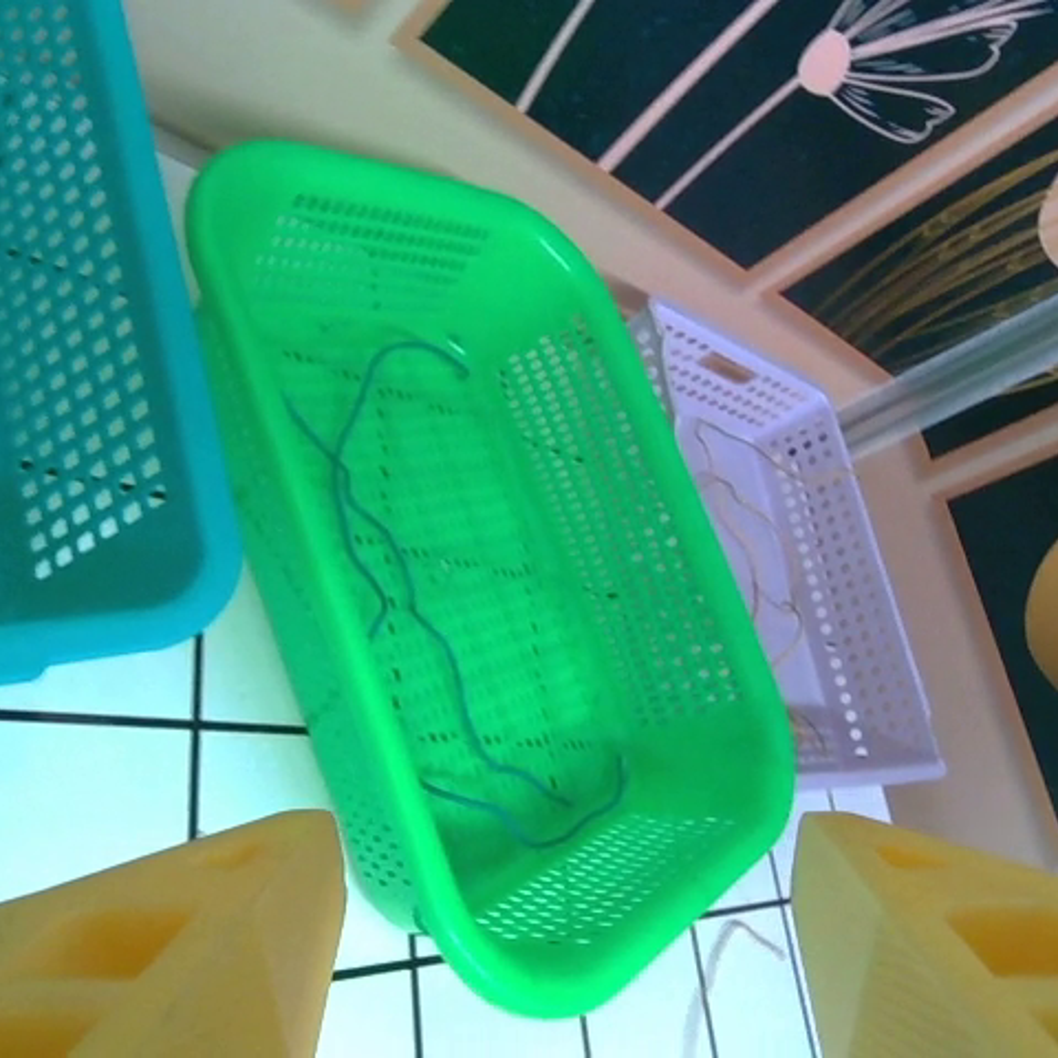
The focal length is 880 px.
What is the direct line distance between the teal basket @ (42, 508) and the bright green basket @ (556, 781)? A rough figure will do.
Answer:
28 cm.
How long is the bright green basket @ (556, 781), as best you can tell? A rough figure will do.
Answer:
37 cm.
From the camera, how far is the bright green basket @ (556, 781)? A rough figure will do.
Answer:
47 cm.
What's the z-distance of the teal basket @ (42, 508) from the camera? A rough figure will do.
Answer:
31 cm.
